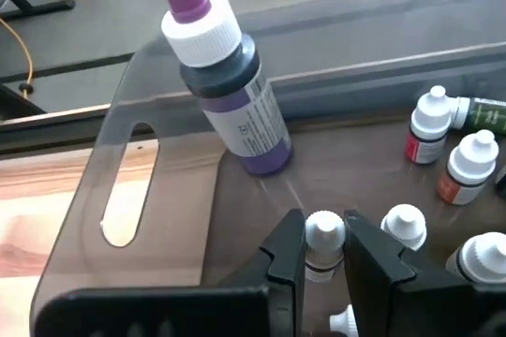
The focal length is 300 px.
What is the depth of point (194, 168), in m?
0.202
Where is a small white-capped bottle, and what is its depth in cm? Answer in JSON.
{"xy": [402, 223], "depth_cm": 11.4}
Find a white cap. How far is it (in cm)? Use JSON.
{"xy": [204, 40], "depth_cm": 11.0}
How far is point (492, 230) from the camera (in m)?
0.145
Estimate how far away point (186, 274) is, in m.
0.167
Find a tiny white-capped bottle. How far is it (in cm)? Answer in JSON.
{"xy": [432, 116], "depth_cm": 13.7}
